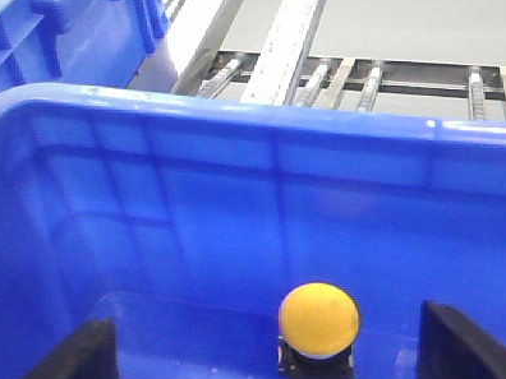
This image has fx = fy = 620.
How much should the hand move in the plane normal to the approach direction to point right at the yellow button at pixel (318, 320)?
2.7 cm to the right; 8.8 cm down
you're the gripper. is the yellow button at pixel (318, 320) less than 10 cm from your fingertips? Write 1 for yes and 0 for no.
0
